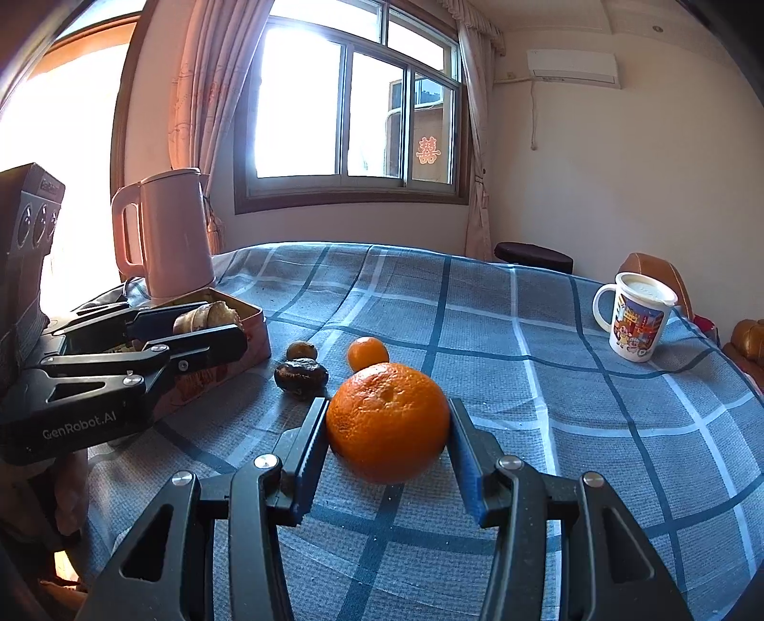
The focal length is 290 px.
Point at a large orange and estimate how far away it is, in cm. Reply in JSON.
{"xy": [388, 419], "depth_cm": 9.1}
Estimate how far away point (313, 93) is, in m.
1.124
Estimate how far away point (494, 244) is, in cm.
240.4
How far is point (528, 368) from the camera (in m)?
0.269
